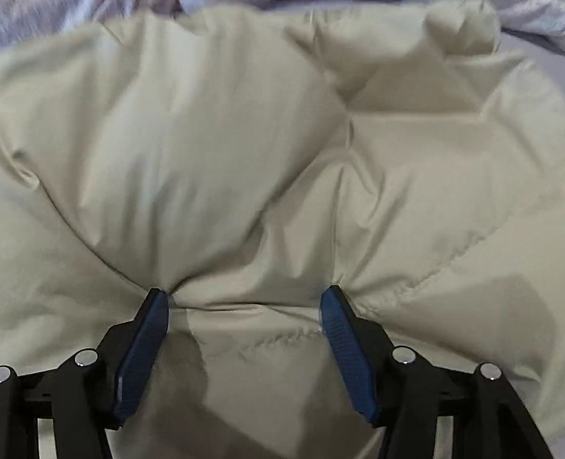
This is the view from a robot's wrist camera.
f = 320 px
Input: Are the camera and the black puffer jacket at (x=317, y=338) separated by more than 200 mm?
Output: not in view
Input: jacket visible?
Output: yes
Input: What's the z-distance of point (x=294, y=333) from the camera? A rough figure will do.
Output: 112 mm
